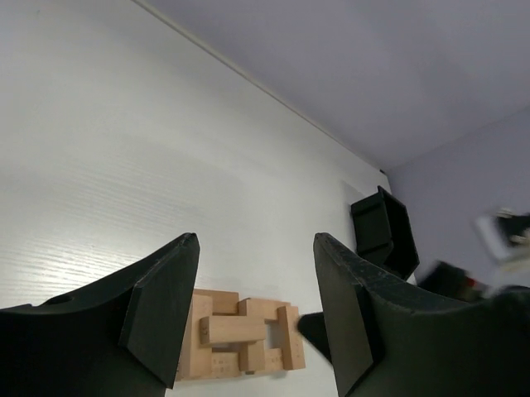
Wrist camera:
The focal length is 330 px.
The Euclidean distance from the gripper fingertips to the wood block @ [218, 328] is 202 mm.
